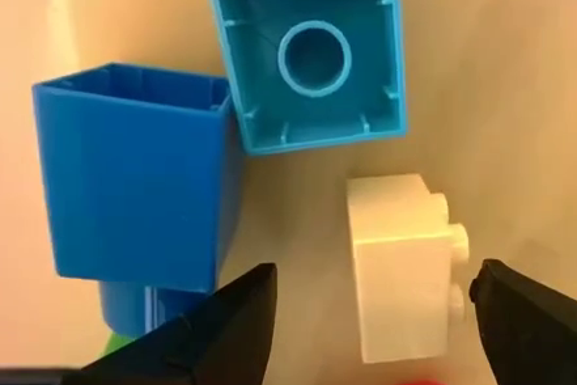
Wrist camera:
gap between jaw tips and the cream brick near (401, 269)?
23 mm

